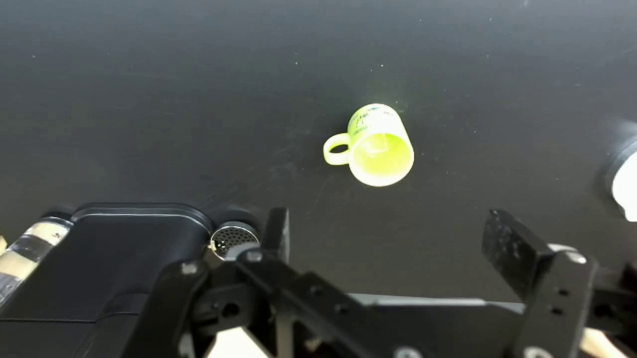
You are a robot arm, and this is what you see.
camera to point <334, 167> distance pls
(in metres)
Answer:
The depth is 0.612 m.
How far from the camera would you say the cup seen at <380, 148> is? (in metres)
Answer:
Looks like 0.568 m.
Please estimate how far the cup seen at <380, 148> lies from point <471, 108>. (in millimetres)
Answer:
They're about 147 mm apart.
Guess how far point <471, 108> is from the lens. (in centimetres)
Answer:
Roughly 54.9 cm from the viewpoint.
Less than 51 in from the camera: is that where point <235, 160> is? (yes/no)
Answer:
Yes.
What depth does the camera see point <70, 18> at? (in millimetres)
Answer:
Point <70, 18> sits about 494 mm away.
